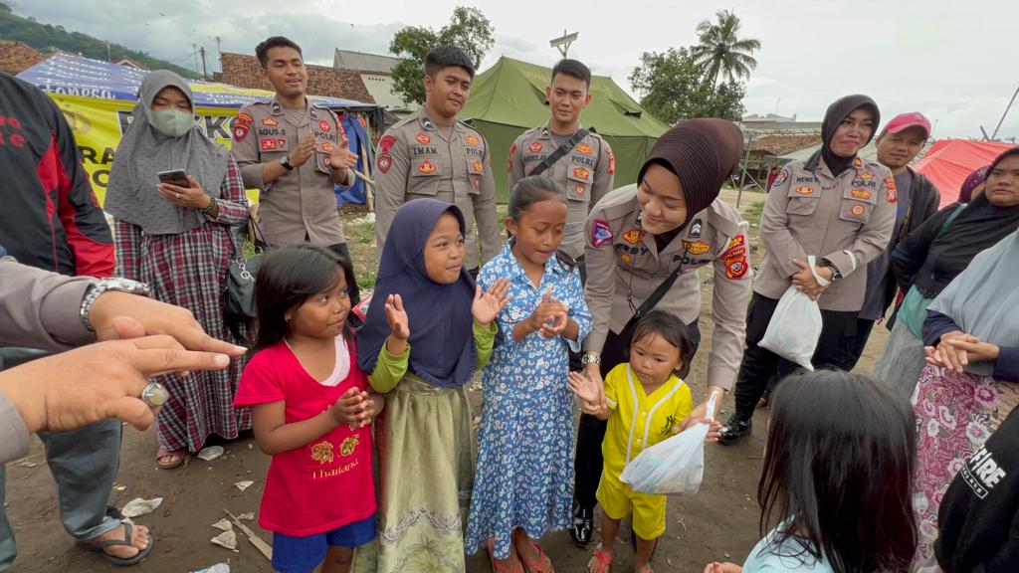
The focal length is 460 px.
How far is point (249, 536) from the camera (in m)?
2.359
